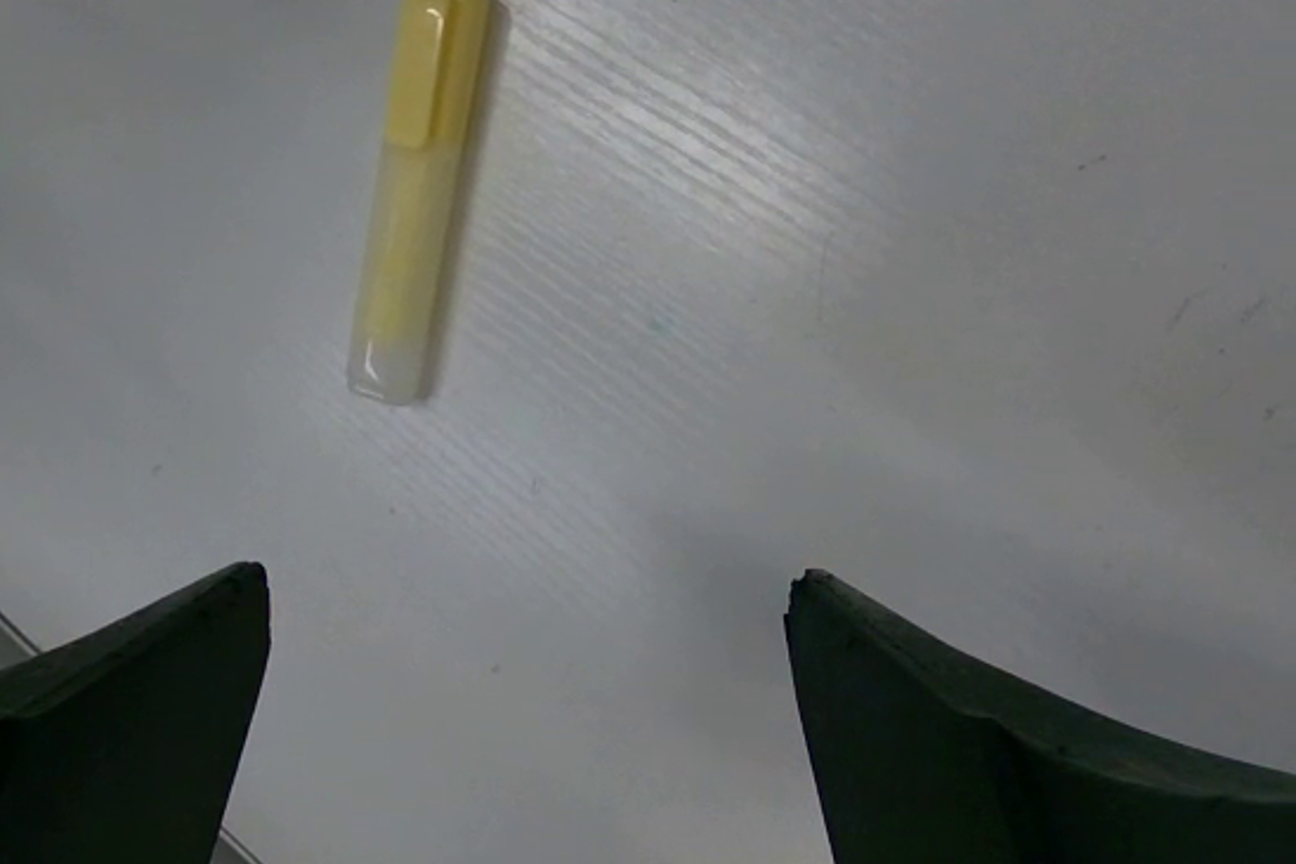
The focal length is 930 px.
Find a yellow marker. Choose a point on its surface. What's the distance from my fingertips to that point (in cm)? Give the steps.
Where the fingertips would meet: pixel (524, 587), depth ≈ 14.9 cm
Yellow marker: pixel (442, 20), depth ≈ 24.4 cm
Forward = object depth - fingertip depth = 24.4 - 14.9 = 9.5 cm
Right of the fingertips ≈ -2.6 cm
Down from the fingertips ≈ -13.8 cm
Straight-line distance = sqrt(forward^2 + right^2 + down^2) = sqrt(9.5^2 + (-2.6)^2 + (-13.8)^2) = 17.0 cm
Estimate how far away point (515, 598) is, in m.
0.285
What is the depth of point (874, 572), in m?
0.241
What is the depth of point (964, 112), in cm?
21.4
